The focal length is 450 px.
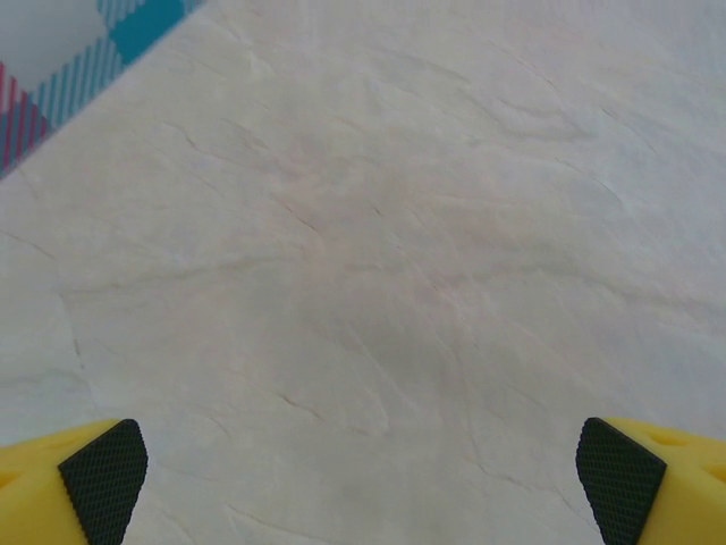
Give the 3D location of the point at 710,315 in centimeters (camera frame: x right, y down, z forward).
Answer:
(19.8, 2.3, 24.6)

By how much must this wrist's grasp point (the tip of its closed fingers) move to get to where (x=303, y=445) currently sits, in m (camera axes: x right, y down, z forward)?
(-0.026, 0.047, 0.121)

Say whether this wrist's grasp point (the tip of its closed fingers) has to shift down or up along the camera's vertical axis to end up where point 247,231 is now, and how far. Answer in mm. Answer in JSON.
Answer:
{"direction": "up", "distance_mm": 61}

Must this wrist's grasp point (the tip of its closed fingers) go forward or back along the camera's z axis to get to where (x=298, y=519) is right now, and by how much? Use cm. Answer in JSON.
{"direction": "forward", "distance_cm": 10.6}

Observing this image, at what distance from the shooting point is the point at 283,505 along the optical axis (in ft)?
0.662

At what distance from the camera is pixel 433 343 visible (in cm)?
23.7

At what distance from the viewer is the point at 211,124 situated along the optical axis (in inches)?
11.95

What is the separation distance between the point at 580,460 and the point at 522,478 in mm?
133

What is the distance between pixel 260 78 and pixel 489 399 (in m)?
0.268

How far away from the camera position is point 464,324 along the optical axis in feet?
0.796

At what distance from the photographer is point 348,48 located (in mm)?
343

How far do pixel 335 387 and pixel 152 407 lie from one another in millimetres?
91

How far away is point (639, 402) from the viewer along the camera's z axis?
0.737 ft

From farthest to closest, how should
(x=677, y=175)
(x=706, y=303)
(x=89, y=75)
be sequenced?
(x=89, y=75) > (x=677, y=175) > (x=706, y=303)

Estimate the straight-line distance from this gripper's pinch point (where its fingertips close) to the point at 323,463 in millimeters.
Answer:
130

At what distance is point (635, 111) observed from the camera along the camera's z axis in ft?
1.039

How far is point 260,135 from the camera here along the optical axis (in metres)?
0.300

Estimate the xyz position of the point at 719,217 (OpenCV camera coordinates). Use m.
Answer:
(0.227, -0.035, 0.275)

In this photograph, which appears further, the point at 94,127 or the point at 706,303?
the point at 94,127

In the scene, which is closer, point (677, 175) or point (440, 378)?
point (440, 378)

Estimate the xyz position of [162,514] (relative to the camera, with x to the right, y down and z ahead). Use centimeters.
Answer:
(-8.8, 10.9, 19.9)

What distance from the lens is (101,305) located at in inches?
9.62

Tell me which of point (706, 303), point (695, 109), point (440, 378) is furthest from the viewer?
point (695, 109)

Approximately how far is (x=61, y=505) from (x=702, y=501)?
0.309ft

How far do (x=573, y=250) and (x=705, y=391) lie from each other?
0.319 ft

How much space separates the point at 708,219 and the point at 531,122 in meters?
0.126

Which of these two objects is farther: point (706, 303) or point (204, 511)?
point (706, 303)
